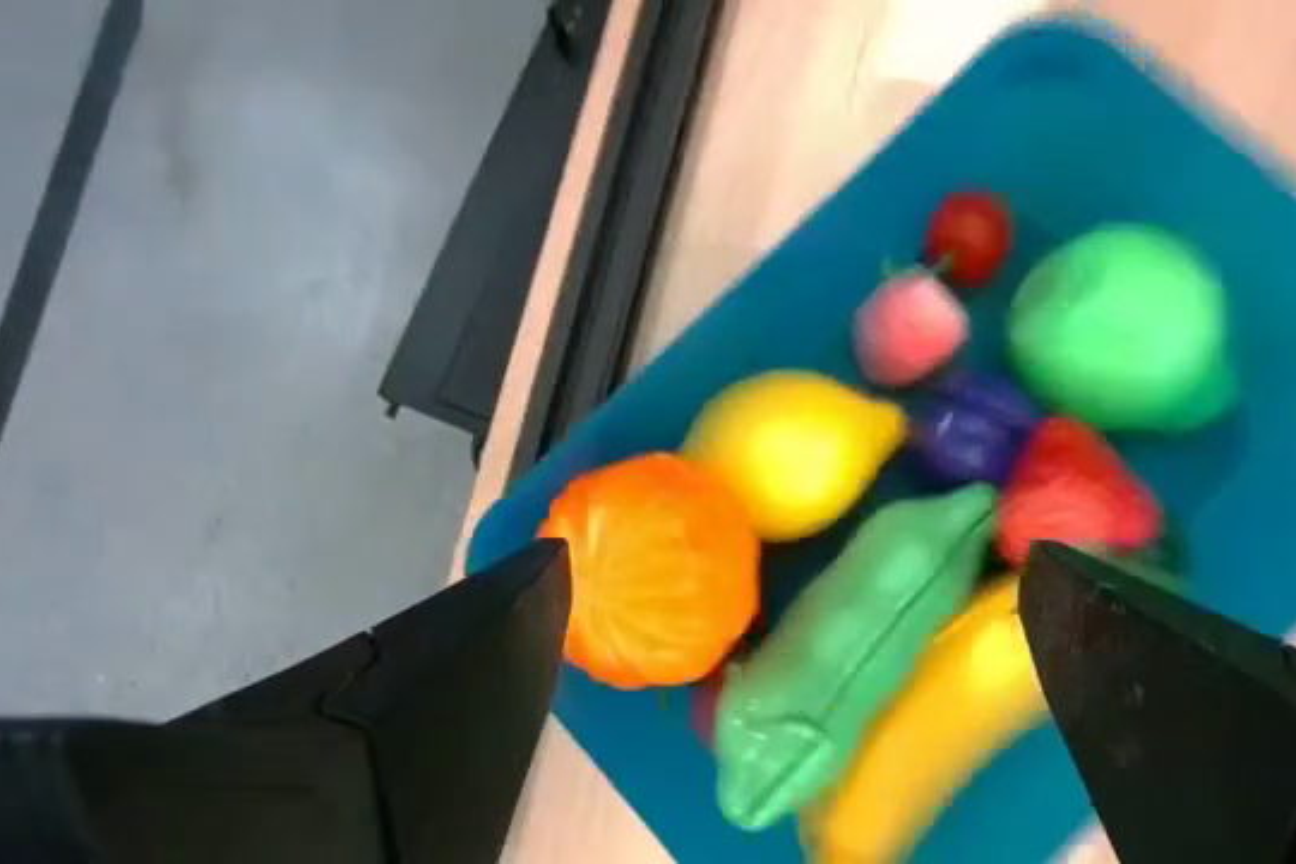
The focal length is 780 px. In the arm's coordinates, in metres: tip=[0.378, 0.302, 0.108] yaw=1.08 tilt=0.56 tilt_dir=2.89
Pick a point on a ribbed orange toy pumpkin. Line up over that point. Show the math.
Ribbed orange toy pumpkin: pixel (651, 519)
Spot straight below the gripper: (820, 579)
Error right in the picture ≈ -0.034 m
Error up in the picture ≈ 0.013 m
Picture right, in the arm's axes = (cos(yaw), sin(yaw)) = (cos(1.08), sin(1.08)) = (0.471, 0.882)
Picture up, in the arm's axes = (-sin(yaw), cos(yaw)) = (-0.882, 0.471)
Move = error right × picture right + error up × picture up = -0.034 × (0.471, 0.882) + 0.013 × (-0.882, 0.471) = (-0.027, -0.024) m
Target = tip + move = (0.378, 0.302) + (-0.027, -0.024) = (0.351, 0.278) m
Length of the move = √((-0.027)² + (-0.024)²) = 0.036 m
Already lined up (within 0.02 m)? 0.036 ≥ 0.02, so no
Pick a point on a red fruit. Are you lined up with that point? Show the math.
Red fruit: pixel (1076, 502)
Spot straight below the gripper: (820, 579)
Error right in the picture ≈ 0.053 m
Error up in the picture ≈ 0.016 m
Picture right, in the arm's axes = (cos(yaw), sin(yaw)) = (cos(1.08), sin(1.08)) = (0.471, 0.882)
Picture up, in the arm's axes = (-sin(yaw), cos(yaw)) = (-0.882, 0.471)
Move = error right × picture right + error up × picture up = 0.053 × (0.471, 0.882) + 0.016 × (-0.882, 0.471) = (0.011, 0.054) m
Target = tip + move = (0.378, 0.302) + (0.011, 0.054) = (0.389, 0.356) m
Length of the move = √(0.011² + 0.054²) = 0.055 m
Lined up (within 0.02 m)? 0.055 ≥ 0.02, so no
